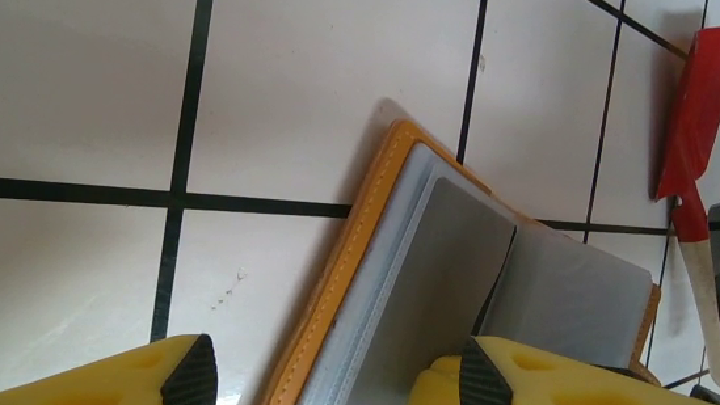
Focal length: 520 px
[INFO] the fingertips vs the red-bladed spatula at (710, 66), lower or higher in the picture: lower
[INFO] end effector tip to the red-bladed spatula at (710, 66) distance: 11.1 in
